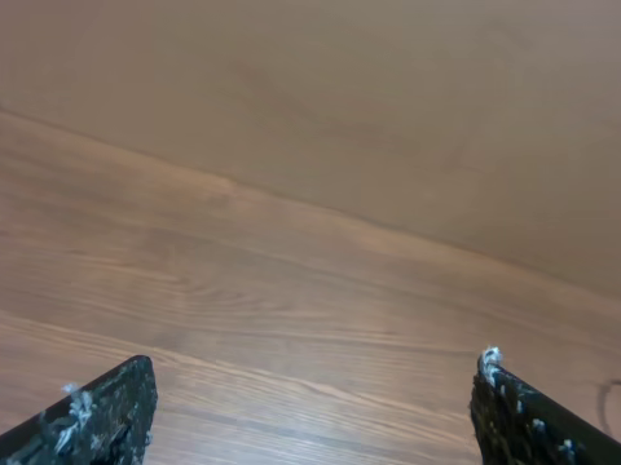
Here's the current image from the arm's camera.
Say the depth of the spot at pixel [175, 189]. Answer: 78.5 centimetres.
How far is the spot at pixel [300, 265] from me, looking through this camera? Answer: 75.6 centimetres.
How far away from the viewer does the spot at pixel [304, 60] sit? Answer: 66.1 centimetres.
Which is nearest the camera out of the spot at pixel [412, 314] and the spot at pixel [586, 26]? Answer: The spot at pixel [586, 26].
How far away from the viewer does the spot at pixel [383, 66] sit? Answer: 65.4 centimetres.
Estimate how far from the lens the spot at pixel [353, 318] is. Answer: 71.6 centimetres.
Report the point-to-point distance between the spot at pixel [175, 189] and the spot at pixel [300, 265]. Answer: 27.3 centimetres.
